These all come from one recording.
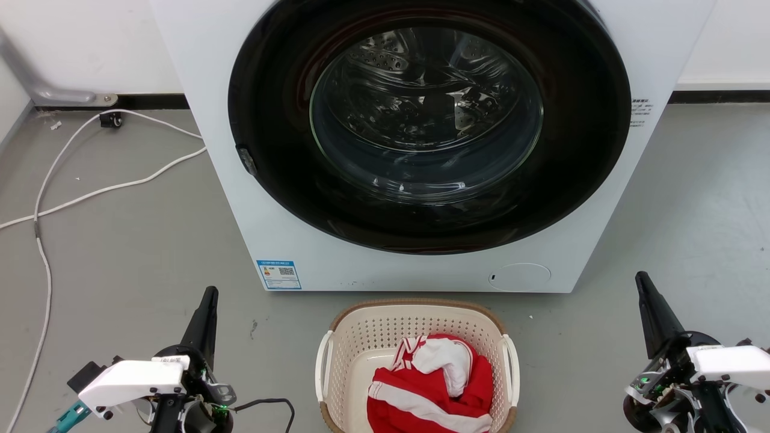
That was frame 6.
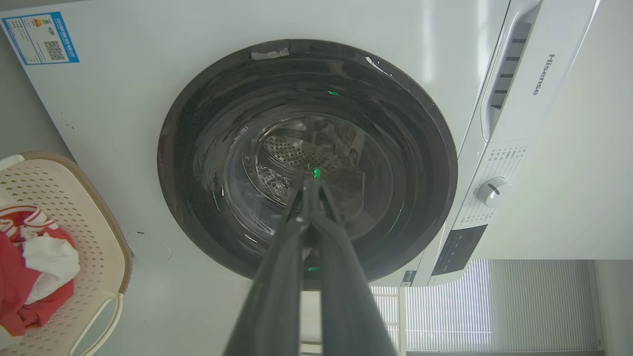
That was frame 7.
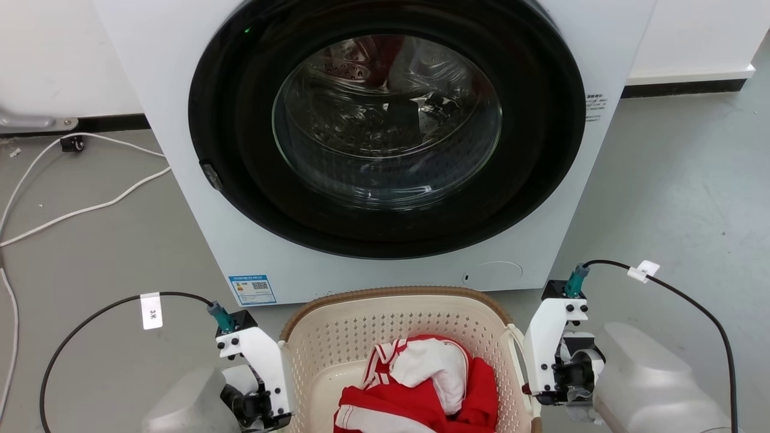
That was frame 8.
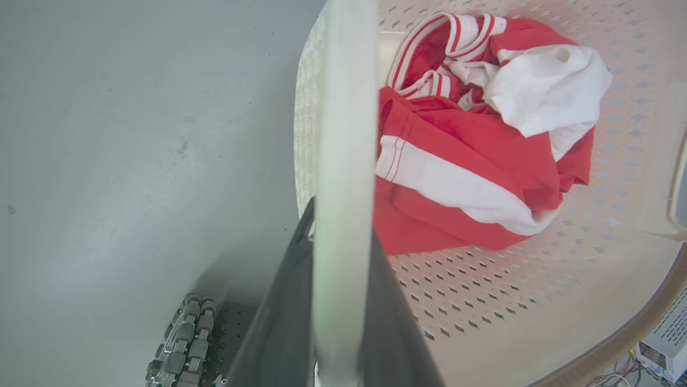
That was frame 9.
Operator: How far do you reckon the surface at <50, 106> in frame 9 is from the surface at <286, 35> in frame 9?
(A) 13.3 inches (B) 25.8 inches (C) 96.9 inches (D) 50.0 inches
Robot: (A) 13.3 inches
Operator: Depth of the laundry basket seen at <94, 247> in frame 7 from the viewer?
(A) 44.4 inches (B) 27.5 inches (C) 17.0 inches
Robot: (C) 17.0 inches
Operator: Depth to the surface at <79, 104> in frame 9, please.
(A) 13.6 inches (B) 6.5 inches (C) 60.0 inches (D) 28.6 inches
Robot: (A) 13.6 inches
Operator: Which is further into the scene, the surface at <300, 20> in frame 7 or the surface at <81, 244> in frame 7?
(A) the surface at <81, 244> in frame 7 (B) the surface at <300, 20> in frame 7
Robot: (A) the surface at <81, 244> in frame 7
